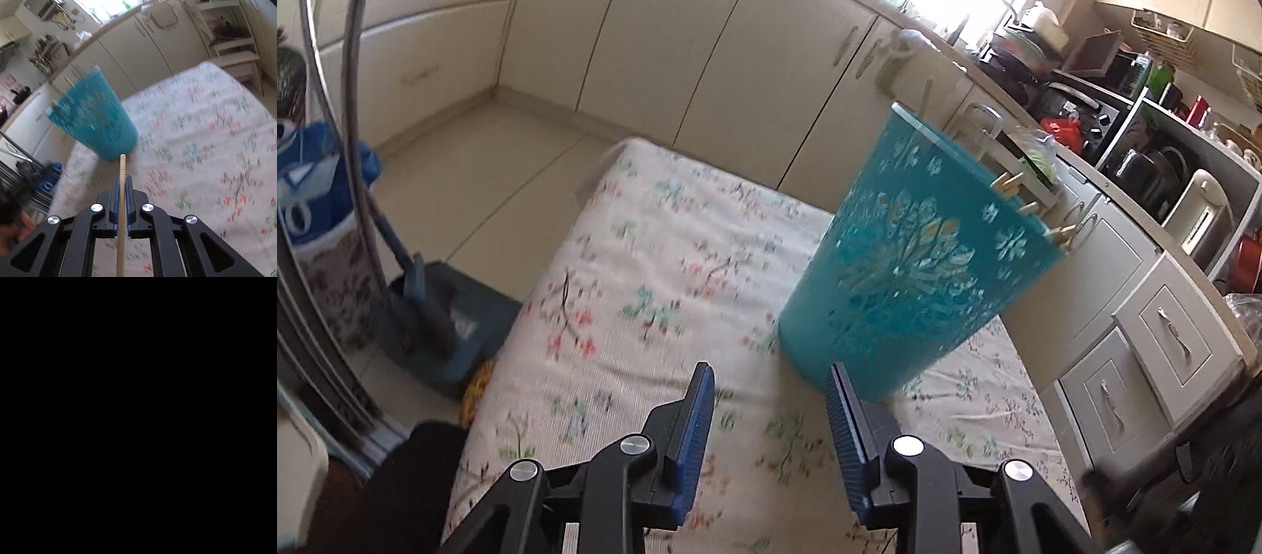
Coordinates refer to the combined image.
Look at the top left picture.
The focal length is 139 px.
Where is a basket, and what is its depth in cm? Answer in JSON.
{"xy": [94, 115], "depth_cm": 21.3}
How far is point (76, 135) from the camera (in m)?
0.237
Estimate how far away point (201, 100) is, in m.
0.234
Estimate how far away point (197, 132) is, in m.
0.201
